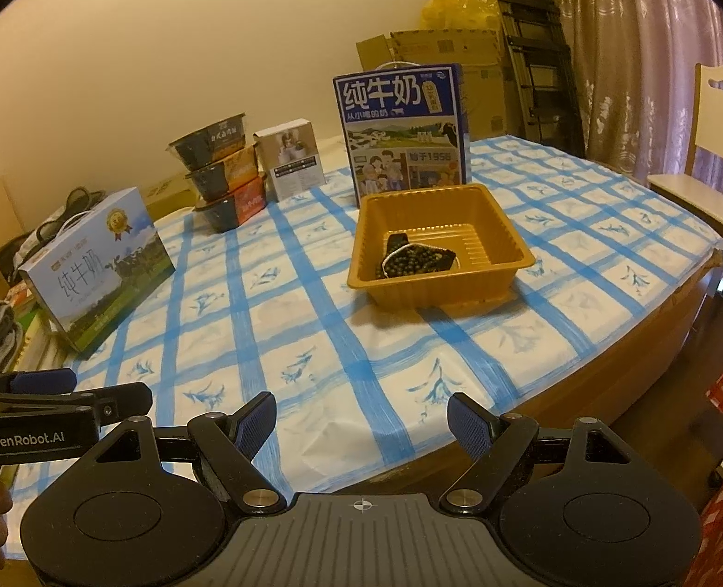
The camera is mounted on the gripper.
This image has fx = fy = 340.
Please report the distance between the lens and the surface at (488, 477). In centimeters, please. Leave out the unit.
6.0
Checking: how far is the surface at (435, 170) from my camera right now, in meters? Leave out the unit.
0.583
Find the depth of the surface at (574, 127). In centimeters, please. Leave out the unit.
147.7
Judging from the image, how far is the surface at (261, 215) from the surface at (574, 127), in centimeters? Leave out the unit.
172.3
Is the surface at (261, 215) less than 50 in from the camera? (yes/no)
yes
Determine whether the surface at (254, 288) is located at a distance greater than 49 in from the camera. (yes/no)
no
